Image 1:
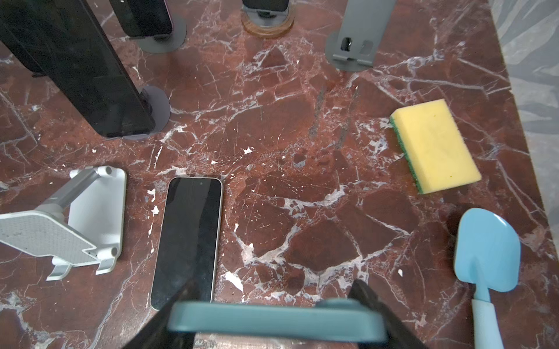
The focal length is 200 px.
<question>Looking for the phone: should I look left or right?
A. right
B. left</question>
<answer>B. left</answer>
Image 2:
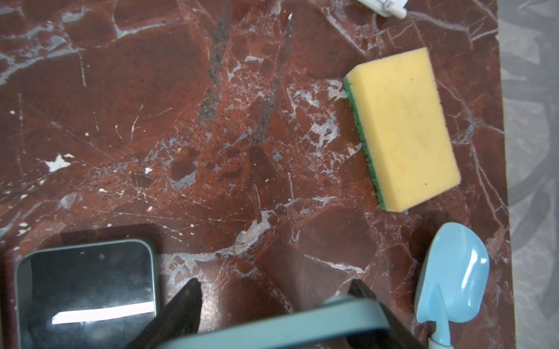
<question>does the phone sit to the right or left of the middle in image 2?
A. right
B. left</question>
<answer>B. left</answer>
